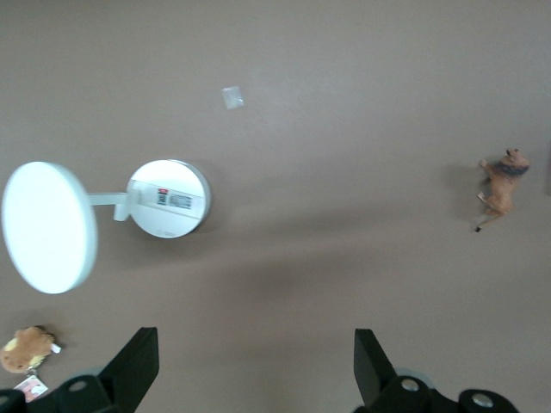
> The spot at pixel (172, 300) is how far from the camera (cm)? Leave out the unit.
55.4
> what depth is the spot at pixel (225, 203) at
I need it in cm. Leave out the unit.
52.5
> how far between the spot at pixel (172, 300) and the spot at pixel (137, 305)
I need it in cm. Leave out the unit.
6.1
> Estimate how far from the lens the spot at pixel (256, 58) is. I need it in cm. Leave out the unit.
48.8
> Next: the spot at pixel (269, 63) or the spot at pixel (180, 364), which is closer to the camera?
spot at pixel (269, 63)
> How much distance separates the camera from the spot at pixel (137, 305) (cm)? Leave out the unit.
55.7
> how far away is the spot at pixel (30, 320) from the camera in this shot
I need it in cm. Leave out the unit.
56.8
